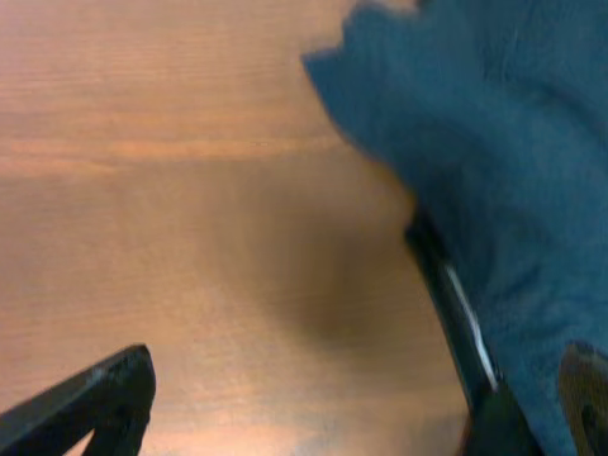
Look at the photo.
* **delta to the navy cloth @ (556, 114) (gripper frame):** Right: 13.4 centimetres, up: 2.6 centimetres, forward: 20.6 centimetres.
